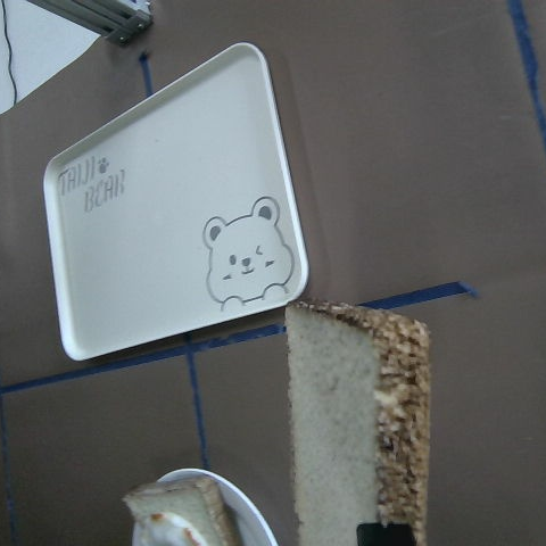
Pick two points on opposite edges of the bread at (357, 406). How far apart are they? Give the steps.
True size ~ 5.3 cm
Edges: (357, 307), (357, 524)
Apparent size = 524 - 307 = 217 px
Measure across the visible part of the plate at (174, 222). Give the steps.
True size ~ 27.2 cm
Edges: (143, 101), (191, 329)
Apparent size = sqrt((191 - 143)**2 + (329 - 101)**2) = 233 px
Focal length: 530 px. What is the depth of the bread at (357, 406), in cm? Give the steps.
Depth = focal length * true size / apparent size = 530 * 5.3 / 217 = 12.9 cm
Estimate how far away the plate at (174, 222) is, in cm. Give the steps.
Depth = focal length * true size / apparent size = 530 * 27.2 / 233 = 61.9 cm
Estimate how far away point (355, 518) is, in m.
0.129
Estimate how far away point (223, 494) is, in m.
0.493
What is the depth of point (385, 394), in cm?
12.0
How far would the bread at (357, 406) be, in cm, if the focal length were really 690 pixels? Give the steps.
Depth = focal length * true size / apparent size = 690 * 5.3 / 217 = 16.9 cm
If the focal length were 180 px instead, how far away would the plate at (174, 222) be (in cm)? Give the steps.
Depth = focal length * true size / apparent size = 180 * 27.2 / 233 = 21.0 cm
